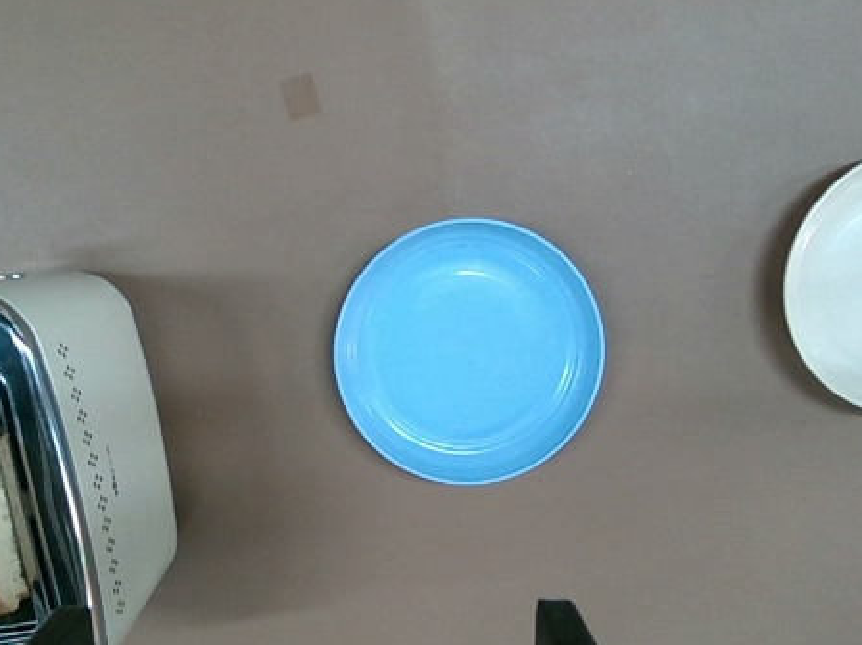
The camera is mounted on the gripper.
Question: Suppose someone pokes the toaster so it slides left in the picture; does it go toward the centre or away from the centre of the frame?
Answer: away from the centre

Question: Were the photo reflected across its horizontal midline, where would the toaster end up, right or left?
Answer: left

